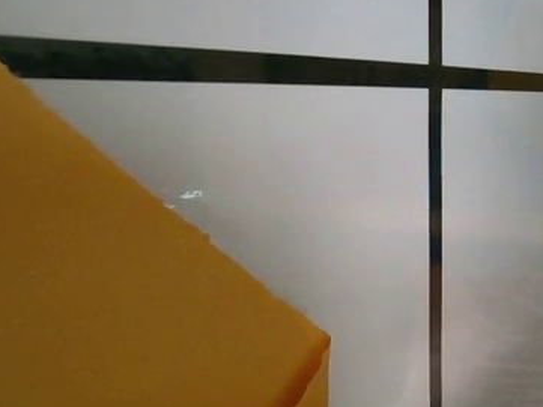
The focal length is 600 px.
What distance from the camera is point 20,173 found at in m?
0.064

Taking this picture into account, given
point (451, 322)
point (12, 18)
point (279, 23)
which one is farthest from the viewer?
point (451, 322)

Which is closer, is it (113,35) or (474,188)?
(113,35)

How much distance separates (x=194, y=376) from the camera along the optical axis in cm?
7.7

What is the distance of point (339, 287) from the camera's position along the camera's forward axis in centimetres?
9.4

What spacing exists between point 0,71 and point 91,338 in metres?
0.030

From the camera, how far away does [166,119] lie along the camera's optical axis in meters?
0.073

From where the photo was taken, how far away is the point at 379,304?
0.100 meters

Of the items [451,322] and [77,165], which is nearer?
[77,165]

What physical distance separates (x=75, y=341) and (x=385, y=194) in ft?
0.176

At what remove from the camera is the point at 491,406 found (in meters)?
0.126

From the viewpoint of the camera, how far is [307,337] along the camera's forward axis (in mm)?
88

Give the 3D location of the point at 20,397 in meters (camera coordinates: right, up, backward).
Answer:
(-0.029, -0.022, -0.069)

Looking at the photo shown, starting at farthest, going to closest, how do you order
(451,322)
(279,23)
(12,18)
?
1. (451,322)
2. (279,23)
3. (12,18)

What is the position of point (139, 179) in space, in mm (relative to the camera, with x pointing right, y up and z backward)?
(-15, 3, -71)

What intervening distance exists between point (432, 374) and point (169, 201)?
2.61 inches

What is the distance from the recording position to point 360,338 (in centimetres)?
9.7

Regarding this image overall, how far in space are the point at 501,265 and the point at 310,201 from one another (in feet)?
0.192

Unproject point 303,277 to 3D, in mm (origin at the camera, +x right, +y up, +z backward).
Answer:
(5, -11, -88)

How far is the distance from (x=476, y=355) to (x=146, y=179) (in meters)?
0.083

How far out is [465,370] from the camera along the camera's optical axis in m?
0.119

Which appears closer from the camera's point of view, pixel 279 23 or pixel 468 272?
pixel 279 23

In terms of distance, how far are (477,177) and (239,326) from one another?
0.062 metres
